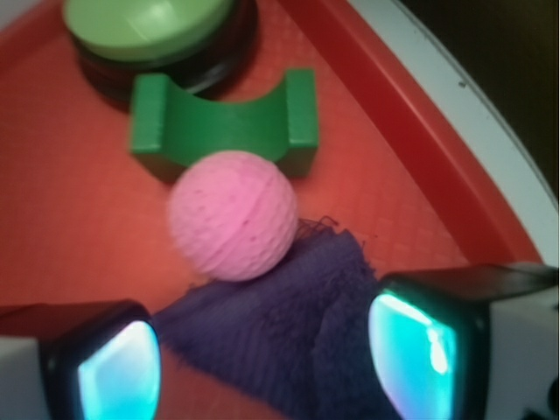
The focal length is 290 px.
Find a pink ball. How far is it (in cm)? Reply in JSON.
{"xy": [232, 215], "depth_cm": 8.3}
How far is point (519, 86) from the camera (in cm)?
12.9
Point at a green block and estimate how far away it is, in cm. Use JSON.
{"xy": [230, 122], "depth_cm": 11.3}
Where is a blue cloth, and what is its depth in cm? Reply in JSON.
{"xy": [281, 332], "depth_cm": 9.0}
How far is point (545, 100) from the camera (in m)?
0.127
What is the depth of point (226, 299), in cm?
9.4
